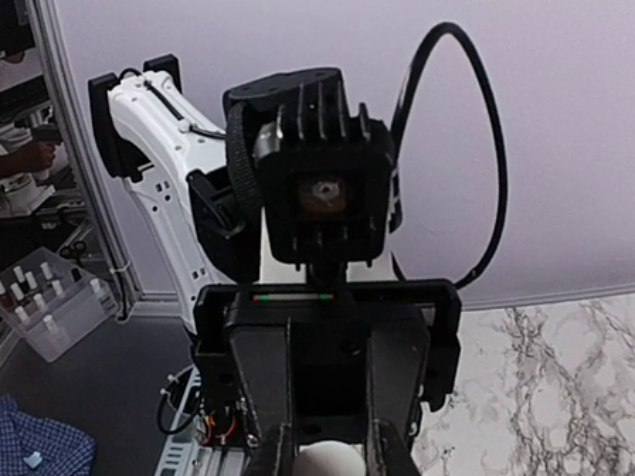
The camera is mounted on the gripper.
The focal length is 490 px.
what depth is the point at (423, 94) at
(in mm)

I'd estimate 621 mm.

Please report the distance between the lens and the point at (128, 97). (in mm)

Its depth is about 413 mm.

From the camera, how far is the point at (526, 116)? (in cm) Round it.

Roughly 62 cm.

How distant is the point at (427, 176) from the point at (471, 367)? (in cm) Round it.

Around 28 cm, point to point.

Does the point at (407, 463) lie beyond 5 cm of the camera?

Yes.

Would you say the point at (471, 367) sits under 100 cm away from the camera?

Yes.

